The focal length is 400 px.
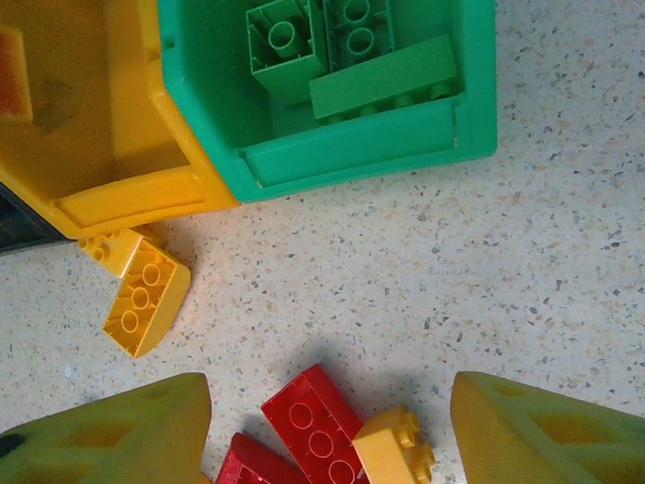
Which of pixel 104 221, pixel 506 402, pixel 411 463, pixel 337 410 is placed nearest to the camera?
pixel 506 402

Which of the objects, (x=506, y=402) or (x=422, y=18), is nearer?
(x=506, y=402)

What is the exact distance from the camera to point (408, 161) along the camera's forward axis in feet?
0.55

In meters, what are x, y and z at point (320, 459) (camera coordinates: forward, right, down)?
(0.190, -0.001, 0.103)

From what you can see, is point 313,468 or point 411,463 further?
point 313,468

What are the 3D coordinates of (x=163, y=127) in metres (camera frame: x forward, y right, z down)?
(0.252, -0.103, -0.076)

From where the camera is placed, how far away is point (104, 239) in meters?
0.24

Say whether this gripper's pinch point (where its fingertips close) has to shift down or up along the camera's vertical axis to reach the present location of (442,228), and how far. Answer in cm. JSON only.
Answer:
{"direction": "up", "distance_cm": 4.3}

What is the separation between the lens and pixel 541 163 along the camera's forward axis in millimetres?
179

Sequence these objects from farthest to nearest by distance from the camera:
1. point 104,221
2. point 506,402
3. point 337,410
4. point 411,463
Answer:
point 104,221, point 337,410, point 411,463, point 506,402

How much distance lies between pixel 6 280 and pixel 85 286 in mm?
86

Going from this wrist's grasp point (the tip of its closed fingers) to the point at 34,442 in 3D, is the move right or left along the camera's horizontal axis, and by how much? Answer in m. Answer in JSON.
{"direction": "left", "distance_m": 0.047}

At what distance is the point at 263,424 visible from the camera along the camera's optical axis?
22.4 cm

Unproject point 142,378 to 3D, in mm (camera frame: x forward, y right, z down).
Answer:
(256, -119, 87)

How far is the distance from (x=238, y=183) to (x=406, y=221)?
0.09 m

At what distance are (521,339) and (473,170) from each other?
0.267 ft

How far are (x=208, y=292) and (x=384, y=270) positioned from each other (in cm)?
10.9

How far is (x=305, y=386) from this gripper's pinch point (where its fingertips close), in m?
0.11

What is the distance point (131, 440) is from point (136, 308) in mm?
194

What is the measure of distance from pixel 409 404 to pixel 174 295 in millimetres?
144

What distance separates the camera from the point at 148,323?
226mm

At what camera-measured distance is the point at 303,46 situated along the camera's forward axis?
0.603 feet

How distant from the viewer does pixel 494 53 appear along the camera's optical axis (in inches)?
5.17

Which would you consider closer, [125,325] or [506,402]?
[506,402]

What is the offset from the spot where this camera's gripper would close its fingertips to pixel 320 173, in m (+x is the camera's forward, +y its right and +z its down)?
(0.085, -0.003, -0.067)

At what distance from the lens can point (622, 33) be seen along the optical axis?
169mm

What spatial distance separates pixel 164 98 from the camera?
0.16m
